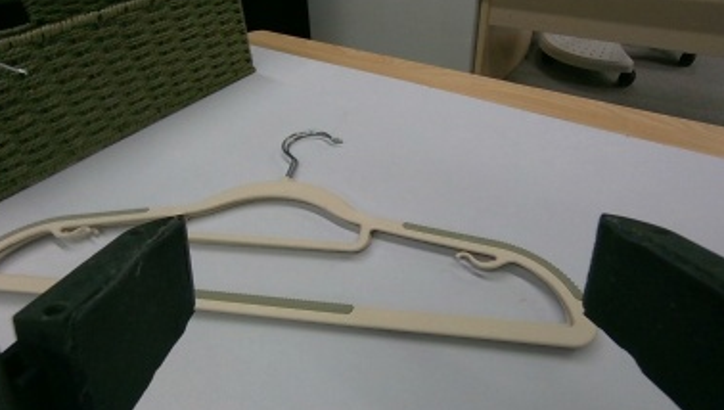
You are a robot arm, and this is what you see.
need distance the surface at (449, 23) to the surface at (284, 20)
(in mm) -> ~586 millimetres
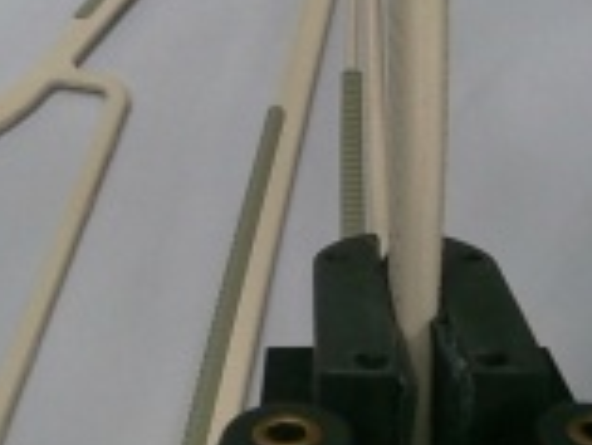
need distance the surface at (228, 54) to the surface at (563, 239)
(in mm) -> ~129 millimetres
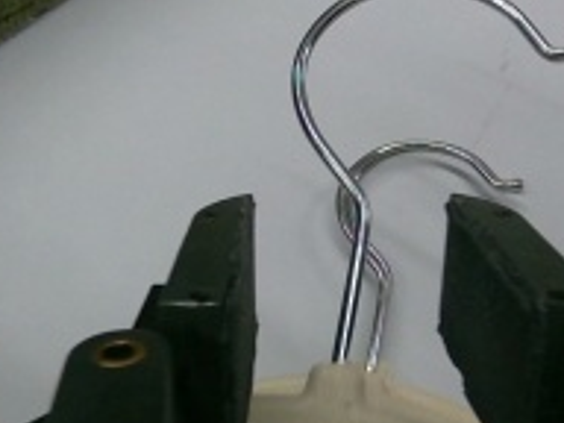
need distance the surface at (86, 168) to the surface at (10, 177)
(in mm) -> ~28 millimetres
